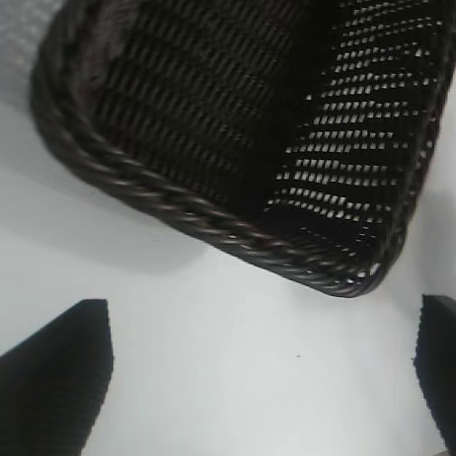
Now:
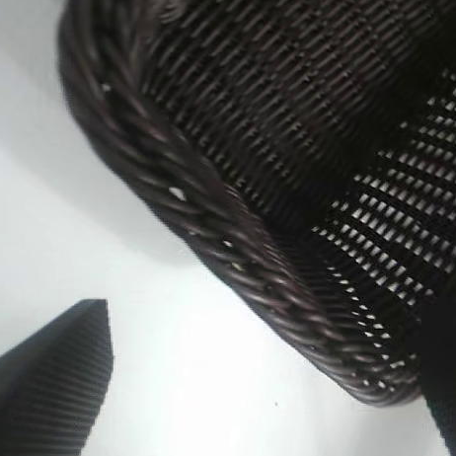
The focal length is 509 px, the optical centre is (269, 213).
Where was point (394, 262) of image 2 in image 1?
[335, 197]
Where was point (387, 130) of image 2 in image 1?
[298, 106]
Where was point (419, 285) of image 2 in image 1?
[358, 204]
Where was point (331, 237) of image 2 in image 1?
[284, 201]
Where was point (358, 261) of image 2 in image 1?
[310, 208]
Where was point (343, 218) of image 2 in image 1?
[289, 184]
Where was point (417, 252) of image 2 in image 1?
[348, 182]
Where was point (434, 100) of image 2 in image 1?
[325, 69]
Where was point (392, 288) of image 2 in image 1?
[340, 215]
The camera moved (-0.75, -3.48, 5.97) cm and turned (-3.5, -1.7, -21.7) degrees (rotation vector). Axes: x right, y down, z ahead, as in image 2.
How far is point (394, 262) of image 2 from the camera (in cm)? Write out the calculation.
Match in image 1: (335, 197)
Lens distortion: small
With the camera's turn undone = (335, 197) rotated by (3.5, 1.7, 21.7) degrees = (357, 195)
Disparity in y = 195 - 262 = -67 px
Pixels from centre = 195 - 213 = -18 px
Depth = (focal length × move down - pixels from centre × move ahead) / disparity = (509 × (-3.48) - (-18) × 5.97) / (-67) = (-1771.32 - (-107.46)) / (-67) = -1663.86 / (-67) = 24.8 cm
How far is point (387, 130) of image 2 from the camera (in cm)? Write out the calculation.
Match in image 1: (298, 106)
Lens distortion: small
With the camera's turn undone = (298, 106) rotated by (3.5, 1.7, 21.7) degrees = (357, 95)
Disparity in y = 95 - 130 = -35 px
Pixels from centre = 95 - 213 = -118 px
Depth = (focal length × move down - pixels from centre × move ahead) / disparity = (509 × (-3.48) - (-118) × 5.97) / (-35) = (-1771.32 - (-704.46)) / (-35) = -1066.86 / (-35) = 30.5 cm
